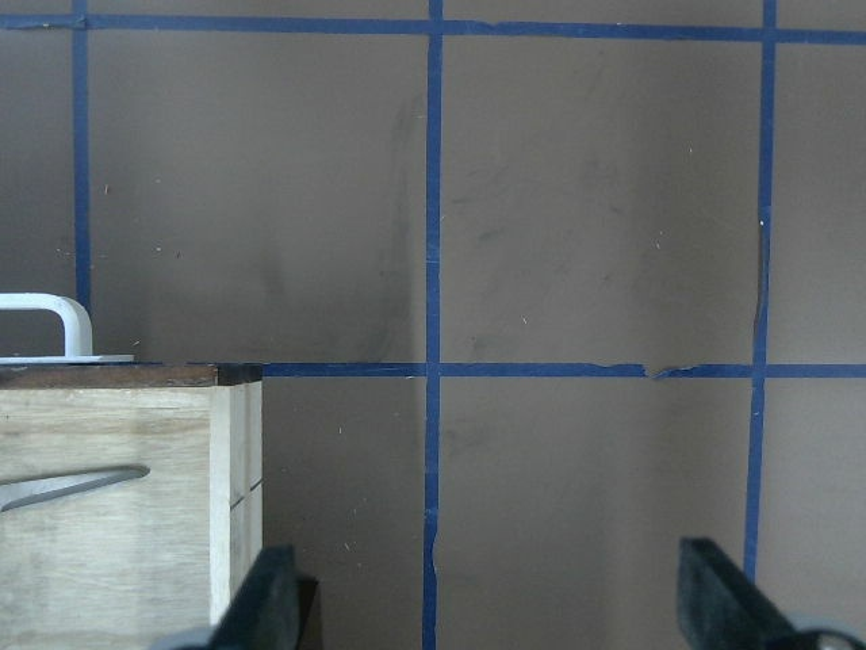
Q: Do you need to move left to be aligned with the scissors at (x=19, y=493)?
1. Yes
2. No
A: 1
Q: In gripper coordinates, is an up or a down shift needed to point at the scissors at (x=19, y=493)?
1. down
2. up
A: 1
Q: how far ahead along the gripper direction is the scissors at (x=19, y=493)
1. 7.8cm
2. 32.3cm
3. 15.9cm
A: 3
